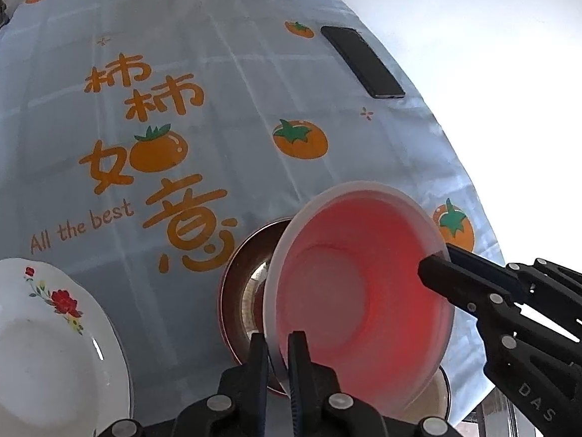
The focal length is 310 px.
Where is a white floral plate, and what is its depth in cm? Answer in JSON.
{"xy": [30, 368], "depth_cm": 17.3}
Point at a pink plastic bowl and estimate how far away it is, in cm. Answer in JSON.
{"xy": [359, 298], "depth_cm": 18.8}
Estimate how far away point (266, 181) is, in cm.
28.5
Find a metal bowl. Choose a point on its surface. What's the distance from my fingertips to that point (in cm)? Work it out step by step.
Where the fingertips would meet: pixel (273, 342), depth ≈ 13.1 cm
Metal bowl: pixel (246, 288), depth ≈ 20.8 cm
Forward = object depth - fingertip depth = 20.8 - 13.1 = 7.7 cm
Right of the fingertips ≈ -1.8 cm
Down from the fingertips ≈ -1.7 cm
Total distance = √(forward² + right² + down²) = √(7.7² + (-1.8)² + (-1.7)²) = 8.1 cm
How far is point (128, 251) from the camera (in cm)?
23.3
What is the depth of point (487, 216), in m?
0.383
